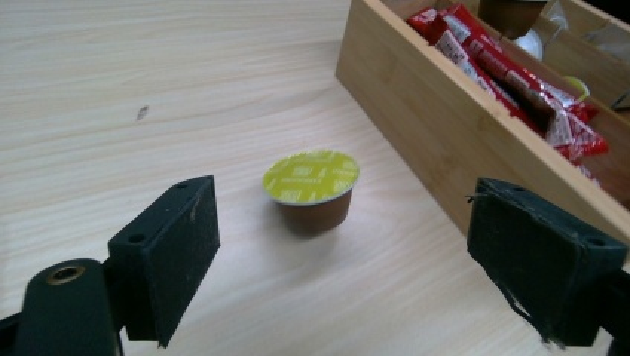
- sensor-to-spot at (575, 169) distance: 14.8 cm
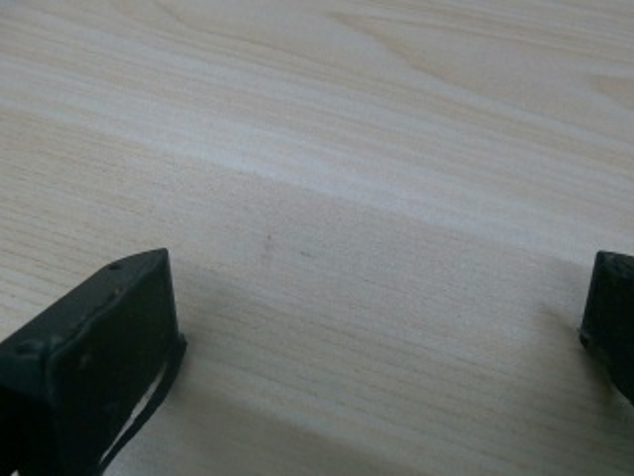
- sensor-to-spot at (621, 276) distance: 7.3 cm
